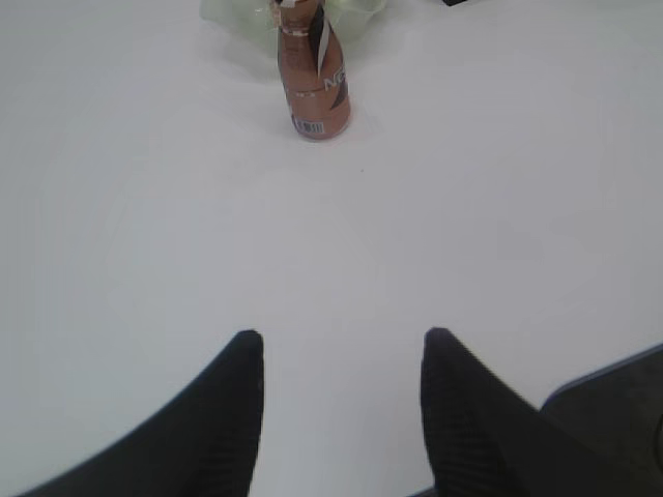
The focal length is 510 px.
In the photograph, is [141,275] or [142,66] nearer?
[141,275]

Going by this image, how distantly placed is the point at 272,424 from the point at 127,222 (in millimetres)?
229

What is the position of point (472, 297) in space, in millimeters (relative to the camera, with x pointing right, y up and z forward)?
(101, -47, 365)

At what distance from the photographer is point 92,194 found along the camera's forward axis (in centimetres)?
47.7

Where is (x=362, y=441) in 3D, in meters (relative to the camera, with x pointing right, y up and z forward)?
(0.018, -0.130, 0.317)

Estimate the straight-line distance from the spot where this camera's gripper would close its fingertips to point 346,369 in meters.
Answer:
0.234

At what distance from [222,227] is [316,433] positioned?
0.190 metres

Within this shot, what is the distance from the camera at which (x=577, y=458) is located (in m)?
0.069

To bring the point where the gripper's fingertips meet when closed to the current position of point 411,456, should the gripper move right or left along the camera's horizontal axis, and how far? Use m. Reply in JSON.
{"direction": "right", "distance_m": 0.046}

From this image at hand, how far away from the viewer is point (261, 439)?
326 mm

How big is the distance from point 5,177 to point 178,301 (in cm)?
25.5

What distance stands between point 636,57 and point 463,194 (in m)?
0.235

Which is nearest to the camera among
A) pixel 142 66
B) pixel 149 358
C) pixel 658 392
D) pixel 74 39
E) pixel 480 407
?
pixel 480 407

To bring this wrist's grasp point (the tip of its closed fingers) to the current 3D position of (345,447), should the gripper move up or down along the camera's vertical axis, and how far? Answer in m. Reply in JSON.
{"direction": "down", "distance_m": 0.102}

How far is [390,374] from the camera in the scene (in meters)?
0.340

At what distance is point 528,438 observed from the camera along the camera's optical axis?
0.075 meters

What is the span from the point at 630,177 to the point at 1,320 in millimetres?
512

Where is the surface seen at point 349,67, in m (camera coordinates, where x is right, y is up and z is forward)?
(0.018, 0.173, 0.537)

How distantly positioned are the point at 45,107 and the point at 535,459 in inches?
24.69

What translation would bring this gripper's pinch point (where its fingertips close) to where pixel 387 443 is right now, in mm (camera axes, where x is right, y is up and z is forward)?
(32, -98, 195)

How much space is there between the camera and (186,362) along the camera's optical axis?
364 mm

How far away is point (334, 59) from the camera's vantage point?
417mm

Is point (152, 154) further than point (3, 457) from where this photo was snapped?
Yes

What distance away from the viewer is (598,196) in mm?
403

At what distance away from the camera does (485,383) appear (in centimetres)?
9.2

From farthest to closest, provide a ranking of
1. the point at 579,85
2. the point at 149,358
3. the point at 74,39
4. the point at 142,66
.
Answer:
the point at 74,39, the point at 142,66, the point at 579,85, the point at 149,358

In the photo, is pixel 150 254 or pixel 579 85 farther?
pixel 579 85
